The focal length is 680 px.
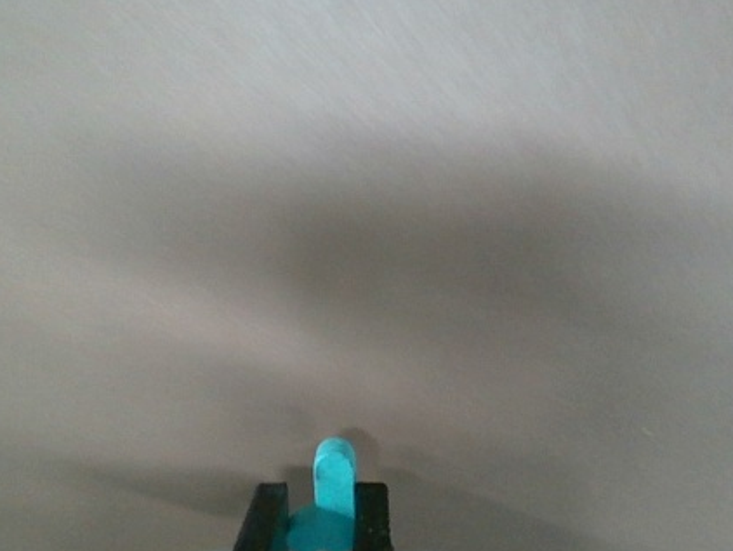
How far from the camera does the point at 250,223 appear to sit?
0.516ft

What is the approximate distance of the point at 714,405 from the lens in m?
0.159

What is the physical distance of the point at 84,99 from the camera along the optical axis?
154mm

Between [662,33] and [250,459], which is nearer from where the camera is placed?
[662,33]

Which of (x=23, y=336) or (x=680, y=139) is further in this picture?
(x=23, y=336)

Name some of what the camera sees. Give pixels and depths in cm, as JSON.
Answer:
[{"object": "small teal foam letter", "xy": [334, 492], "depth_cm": 14.9}]

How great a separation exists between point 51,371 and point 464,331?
10.4cm

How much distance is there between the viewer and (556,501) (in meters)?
0.167

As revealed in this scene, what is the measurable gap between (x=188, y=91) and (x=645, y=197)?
10.5cm

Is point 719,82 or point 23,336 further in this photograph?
point 23,336

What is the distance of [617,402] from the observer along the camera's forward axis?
6.30 inches

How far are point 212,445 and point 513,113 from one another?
108 mm

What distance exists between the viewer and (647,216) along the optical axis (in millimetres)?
150

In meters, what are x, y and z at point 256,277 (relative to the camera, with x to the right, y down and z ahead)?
(-0.026, 0.000, 0.160)

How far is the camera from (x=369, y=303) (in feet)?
0.523

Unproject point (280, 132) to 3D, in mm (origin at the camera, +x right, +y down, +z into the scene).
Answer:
(-20, -32, 152)

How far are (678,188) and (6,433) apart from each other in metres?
0.176

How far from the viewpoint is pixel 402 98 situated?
149 mm
